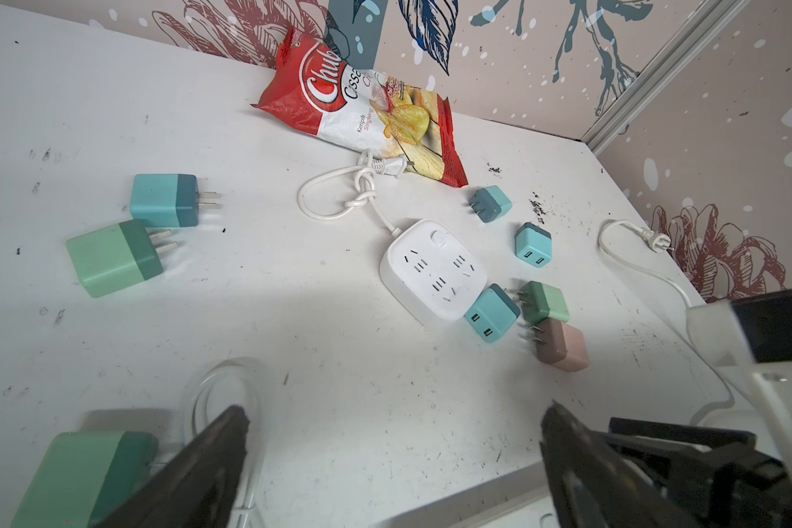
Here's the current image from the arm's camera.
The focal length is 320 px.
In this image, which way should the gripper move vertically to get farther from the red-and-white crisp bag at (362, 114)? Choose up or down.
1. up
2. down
2
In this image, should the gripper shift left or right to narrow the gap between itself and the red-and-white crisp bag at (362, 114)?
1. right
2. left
2
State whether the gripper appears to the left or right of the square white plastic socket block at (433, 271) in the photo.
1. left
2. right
1
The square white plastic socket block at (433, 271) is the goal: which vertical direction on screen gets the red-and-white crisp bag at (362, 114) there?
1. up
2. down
2
